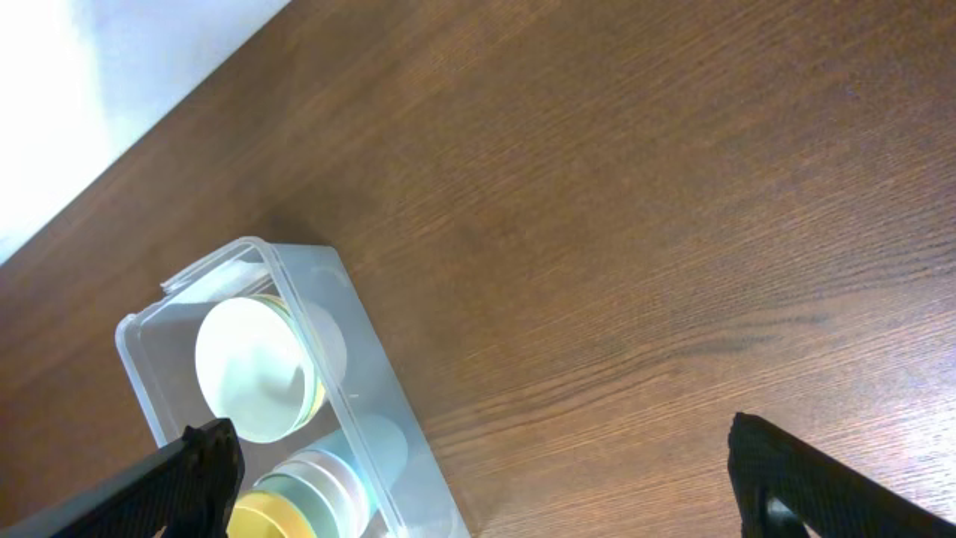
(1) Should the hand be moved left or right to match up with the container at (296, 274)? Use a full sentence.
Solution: Compared with the jaws, the container at (296, 274) is off to the left.
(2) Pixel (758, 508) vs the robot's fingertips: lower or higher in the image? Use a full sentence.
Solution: In the image, pixel (758, 508) appears lower than the robot's fingertips.
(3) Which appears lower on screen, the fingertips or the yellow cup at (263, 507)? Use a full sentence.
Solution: The yellow cup at (263, 507) is lower in the photo.
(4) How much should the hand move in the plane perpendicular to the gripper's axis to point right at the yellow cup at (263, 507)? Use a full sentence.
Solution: You point straight at the yellow cup at (263, 507) after moving 0.128 m left and 0.181 m down.
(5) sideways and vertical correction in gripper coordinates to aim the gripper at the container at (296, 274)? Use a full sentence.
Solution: The sideways and vertical offset from the gripper's axis to the container at (296, 274) is 0.134 m left and 0.084 m down.
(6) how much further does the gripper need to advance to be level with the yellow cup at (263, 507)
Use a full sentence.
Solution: Counting only the direction the gripper points, the yellow cup at (263, 507) is ahead of the jaw tips by 0.131 m.
